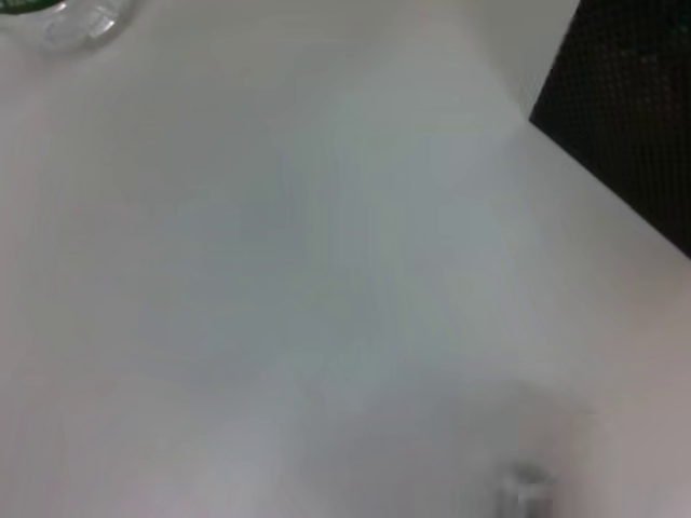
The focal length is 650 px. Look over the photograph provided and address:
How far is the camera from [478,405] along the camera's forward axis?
0.200 m

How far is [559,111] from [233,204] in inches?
4.26

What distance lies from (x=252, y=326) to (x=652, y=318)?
12.5 cm

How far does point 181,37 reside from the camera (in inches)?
9.26

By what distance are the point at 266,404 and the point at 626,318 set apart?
115mm

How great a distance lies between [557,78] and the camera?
19.1cm

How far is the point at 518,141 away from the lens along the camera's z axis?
217 mm

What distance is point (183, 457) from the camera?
20.4 cm

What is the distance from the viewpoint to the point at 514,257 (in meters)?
0.209

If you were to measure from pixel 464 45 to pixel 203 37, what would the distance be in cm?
9.2

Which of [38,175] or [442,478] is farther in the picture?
[38,175]

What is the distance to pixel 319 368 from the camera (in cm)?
20.6

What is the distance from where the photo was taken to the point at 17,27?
241 mm

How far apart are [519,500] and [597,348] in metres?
0.051

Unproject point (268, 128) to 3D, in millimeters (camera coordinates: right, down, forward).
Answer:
(-29, -45, 225)

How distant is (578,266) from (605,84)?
5.8 centimetres

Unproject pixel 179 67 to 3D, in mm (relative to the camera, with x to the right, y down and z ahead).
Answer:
(-61, -68, 233)

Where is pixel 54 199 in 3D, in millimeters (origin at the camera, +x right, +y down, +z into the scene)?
(-102, -21, 227)

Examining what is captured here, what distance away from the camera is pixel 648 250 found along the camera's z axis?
0.677 feet
